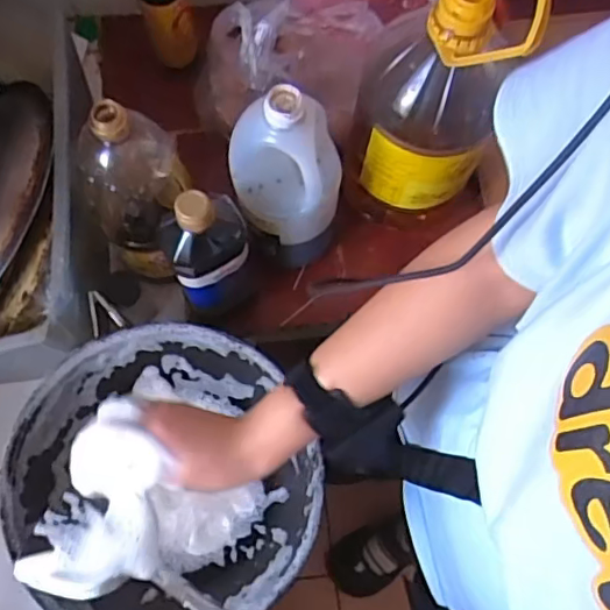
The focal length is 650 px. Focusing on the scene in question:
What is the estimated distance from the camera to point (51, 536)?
1.523 feet

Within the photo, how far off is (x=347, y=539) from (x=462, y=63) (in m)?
1.012

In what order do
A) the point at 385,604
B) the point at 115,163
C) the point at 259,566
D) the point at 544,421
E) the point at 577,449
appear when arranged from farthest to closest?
the point at 385,604
the point at 259,566
the point at 115,163
the point at 544,421
the point at 577,449

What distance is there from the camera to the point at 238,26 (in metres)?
0.684

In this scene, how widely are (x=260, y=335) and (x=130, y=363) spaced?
17.2cm

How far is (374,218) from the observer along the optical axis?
82.6cm

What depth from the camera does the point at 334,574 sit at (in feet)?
4.274

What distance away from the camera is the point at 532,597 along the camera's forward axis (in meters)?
0.364

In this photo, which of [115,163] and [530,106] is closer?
[530,106]

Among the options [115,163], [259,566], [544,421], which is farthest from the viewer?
[259,566]

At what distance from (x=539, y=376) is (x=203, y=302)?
444 millimetres

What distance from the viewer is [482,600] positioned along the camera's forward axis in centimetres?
49.0

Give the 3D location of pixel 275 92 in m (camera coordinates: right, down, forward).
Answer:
(-0.028, -0.192, 0.591)

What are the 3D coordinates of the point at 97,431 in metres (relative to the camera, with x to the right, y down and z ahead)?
(-0.156, 0.095, 0.479)

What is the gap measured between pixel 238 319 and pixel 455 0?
0.428 meters

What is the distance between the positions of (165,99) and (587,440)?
30.33 inches

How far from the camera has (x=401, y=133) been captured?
646 mm

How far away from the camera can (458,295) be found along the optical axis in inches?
16.45

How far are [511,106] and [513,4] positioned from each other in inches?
22.47

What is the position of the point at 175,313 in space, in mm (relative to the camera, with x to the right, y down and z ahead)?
(-168, 12, 829)

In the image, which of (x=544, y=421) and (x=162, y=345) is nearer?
(x=544, y=421)

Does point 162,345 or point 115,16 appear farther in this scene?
point 115,16

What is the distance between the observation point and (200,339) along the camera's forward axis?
2.313 ft
